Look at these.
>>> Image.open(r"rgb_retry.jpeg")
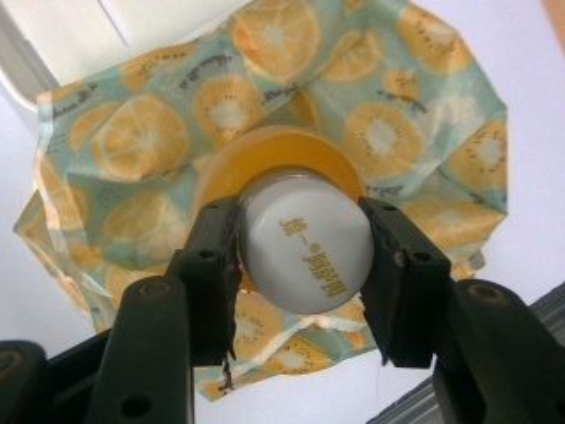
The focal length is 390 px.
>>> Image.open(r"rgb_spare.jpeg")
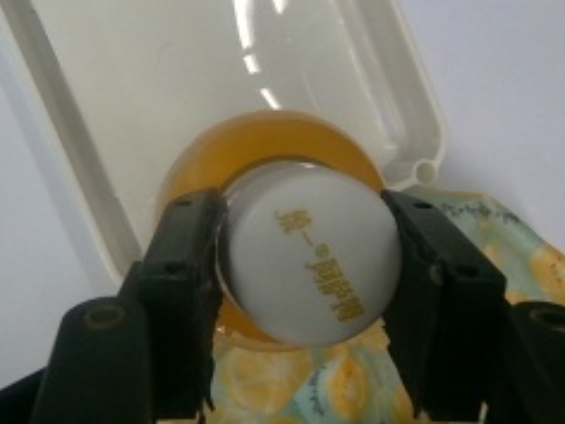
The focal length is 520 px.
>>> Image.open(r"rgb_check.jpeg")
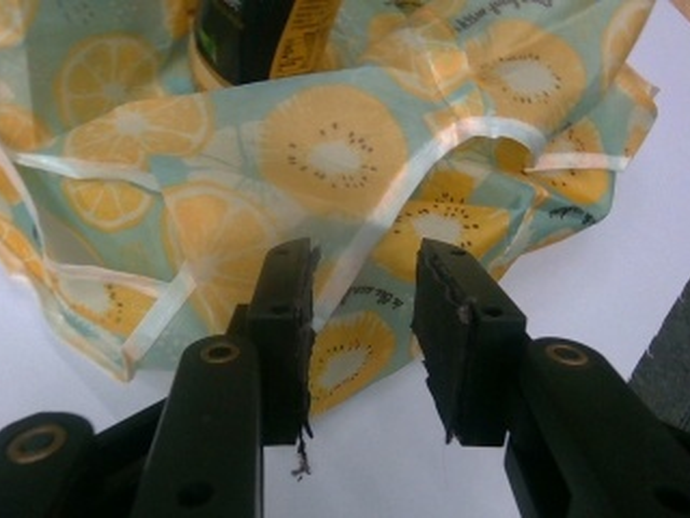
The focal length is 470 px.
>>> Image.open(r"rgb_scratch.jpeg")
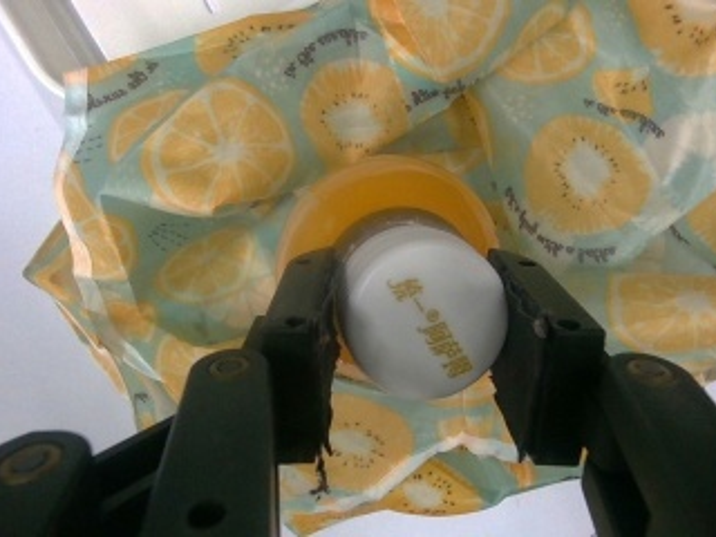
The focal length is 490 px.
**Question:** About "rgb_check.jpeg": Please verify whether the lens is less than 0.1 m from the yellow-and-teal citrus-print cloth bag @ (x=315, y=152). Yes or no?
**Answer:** no

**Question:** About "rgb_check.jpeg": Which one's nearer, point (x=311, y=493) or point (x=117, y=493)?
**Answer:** point (x=117, y=493)

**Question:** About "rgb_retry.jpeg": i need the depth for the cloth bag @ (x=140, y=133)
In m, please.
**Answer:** 0.183 m

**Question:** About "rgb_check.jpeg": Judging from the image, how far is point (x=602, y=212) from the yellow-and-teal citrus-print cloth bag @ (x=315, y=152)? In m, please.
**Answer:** 0.131 m

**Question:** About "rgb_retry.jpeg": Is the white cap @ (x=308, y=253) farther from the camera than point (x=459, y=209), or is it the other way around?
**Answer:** point (x=459, y=209)

